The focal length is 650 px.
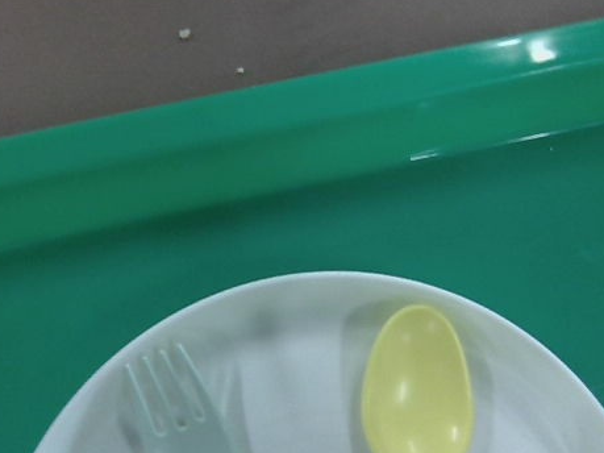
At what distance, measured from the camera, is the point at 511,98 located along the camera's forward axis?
19.8 centimetres

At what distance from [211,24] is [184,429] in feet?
0.459

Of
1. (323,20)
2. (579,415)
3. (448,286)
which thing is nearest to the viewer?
(579,415)

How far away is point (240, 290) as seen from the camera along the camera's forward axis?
19.3 centimetres

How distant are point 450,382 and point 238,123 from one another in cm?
10.0

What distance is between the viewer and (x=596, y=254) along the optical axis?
20.8 centimetres

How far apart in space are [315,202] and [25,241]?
0.094m

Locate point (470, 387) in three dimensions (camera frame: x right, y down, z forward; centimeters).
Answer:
(5.2, 5.0, 19.3)

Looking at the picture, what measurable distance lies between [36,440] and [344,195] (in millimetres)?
124

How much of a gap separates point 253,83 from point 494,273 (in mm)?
107

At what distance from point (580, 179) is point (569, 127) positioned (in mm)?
19

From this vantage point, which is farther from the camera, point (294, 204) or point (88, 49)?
point (88, 49)

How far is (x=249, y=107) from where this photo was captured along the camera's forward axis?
19.0 cm

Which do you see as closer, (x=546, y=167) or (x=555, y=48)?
(x=555, y=48)

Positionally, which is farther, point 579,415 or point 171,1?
point 171,1

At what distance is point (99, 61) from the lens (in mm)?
239

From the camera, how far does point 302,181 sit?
21.6 cm

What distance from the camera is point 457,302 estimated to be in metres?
0.188

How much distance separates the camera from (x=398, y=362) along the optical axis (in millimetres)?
196

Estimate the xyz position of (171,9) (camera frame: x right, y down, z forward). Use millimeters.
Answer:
(-46, -77, 240)

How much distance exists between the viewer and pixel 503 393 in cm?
19.1

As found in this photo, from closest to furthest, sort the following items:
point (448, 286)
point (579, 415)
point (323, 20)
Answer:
point (579, 415) < point (448, 286) < point (323, 20)

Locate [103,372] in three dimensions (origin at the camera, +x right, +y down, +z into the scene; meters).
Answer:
(-0.056, 0.042, 0.190)
